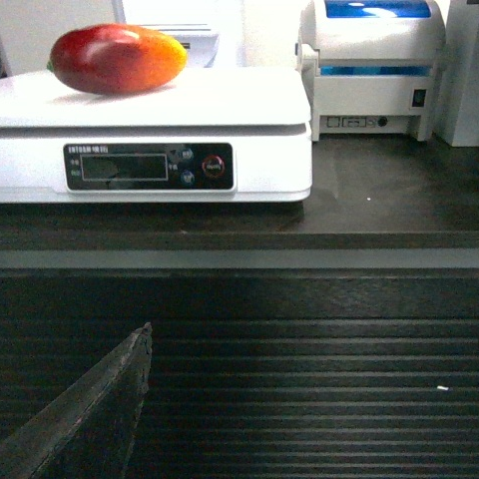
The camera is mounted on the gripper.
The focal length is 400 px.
[request] Judging by the image, how wide do you think the mango at (118, 59) is?
[reply] ~6.0cm
[request] What's the range from the camera to the mango at (118, 59)?
[reply] ~33.6cm
[request] From end to end, how long is the mango at (118, 59)?
[reply] ~11.6cm
[request] Kindly provide the distance between the white-and-blue printer at (371, 70) and the mango at (118, 59).
[reply] ~31.3cm
